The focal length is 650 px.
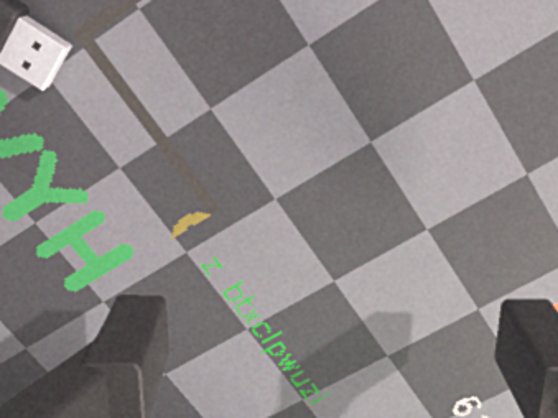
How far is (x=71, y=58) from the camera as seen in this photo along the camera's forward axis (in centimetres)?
15.3

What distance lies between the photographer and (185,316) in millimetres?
181

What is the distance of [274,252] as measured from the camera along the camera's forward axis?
0.564 ft

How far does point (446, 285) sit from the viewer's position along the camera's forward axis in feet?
0.570

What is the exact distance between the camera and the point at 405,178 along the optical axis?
162mm

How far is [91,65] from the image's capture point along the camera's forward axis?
0.503ft

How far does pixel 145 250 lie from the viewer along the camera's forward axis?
0.173m

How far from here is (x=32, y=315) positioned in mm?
183

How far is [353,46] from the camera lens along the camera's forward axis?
149mm
